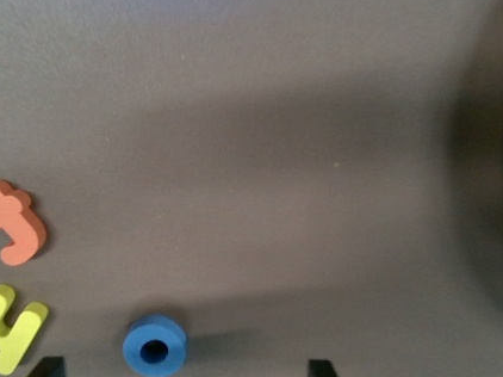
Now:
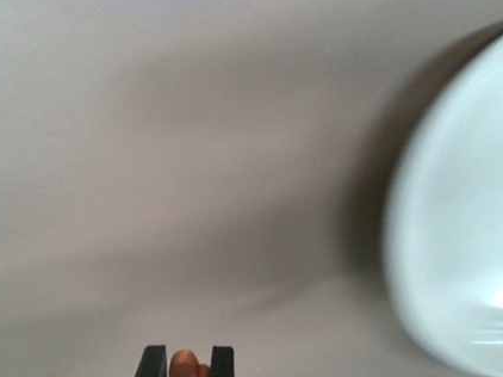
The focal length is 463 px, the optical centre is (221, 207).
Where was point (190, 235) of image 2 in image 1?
[230, 82]
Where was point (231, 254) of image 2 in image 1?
[285, 122]
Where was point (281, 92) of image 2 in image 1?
out of view
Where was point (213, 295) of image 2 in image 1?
[250, 183]
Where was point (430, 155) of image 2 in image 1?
out of view
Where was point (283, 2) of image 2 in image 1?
out of view
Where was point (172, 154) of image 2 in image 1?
out of view
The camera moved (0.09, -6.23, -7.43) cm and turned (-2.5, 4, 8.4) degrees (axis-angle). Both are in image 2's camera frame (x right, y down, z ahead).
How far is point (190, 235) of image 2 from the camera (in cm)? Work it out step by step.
Same point in image 1: (230, 82)
Lens distortion: small
Corrected for the turn = (230, 82) rotated by (2.5, -4, -8.4) degrees = (178, 62)
Parallax in y = 62 − 235 = -173 px
Pixels from centre = 62 − 207 = -145 px
Depth = (focal length × move down − pixels from centre × move ahead) / parallax = (463 × (-6.23) − (-145) × (-7.43)) / (-173) = (-2884.49 − 1077.35) / (-173) = -3961.84 / (-173) = 22.9 cm
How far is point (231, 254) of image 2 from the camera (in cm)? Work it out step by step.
Same point in image 1: (285, 122)
Lens distortion: small
Corrected for the turn = (285, 122) rotated by (2.5, -4, -8.4) degrees = (238, 95)
Parallax in y = 95 − 254 = -159 px
Pixels from centre = 95 − 207 = -112 px
Depth = (focal length × move down − pixels from centre × move ahead) / parallax = (463 × (-6.23) − (-112) × (-7.43)) / (-159) = (-2884.49 − 832.16) / (-159) = -3716.65 / (-159) = 23.4 cm
